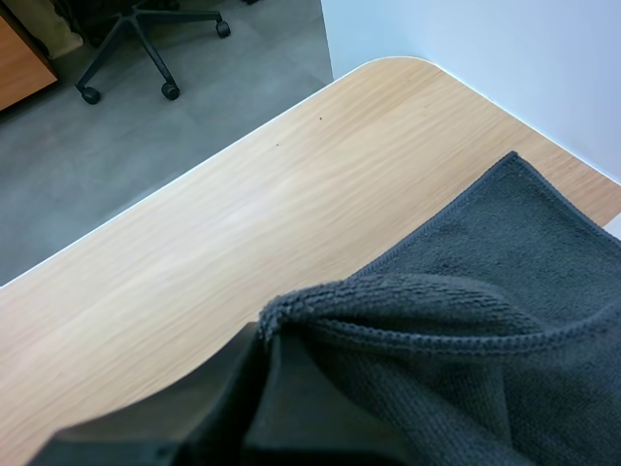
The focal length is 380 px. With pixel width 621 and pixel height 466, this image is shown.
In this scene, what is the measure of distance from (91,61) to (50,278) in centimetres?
156.0

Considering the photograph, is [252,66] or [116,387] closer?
[116,387]

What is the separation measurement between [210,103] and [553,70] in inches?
53.19

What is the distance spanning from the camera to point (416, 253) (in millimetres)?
225

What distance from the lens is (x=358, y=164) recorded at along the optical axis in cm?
26.6

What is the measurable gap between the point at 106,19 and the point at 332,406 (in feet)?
6.653

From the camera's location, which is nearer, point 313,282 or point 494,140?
point 313,282

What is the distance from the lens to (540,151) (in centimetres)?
24.7

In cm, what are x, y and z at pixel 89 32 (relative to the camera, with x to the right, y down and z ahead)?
(-102.3, -92.7, 169.0)

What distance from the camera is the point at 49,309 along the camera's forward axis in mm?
248

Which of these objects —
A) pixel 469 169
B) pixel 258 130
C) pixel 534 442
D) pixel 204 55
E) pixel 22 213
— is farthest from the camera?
pixel 204 55

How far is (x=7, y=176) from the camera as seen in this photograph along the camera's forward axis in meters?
1.406

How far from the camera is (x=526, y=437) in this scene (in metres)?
0.168

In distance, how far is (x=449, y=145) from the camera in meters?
0.261

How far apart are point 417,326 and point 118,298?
199mm

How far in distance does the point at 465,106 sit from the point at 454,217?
0.329 ft

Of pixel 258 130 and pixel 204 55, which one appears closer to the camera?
pixel 258 130

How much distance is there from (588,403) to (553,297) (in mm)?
52

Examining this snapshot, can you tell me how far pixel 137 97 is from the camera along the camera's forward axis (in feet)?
4.895

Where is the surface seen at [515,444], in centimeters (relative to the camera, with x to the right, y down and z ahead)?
(9.1, 9.4, 16.8)

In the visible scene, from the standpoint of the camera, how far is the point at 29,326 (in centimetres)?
24.4

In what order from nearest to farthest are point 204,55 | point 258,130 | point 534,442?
1. point 534,442
2. point 258,130
3. point 204,55

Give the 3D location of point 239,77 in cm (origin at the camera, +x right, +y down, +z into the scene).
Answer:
(-29.2, -61.3, 144.1)
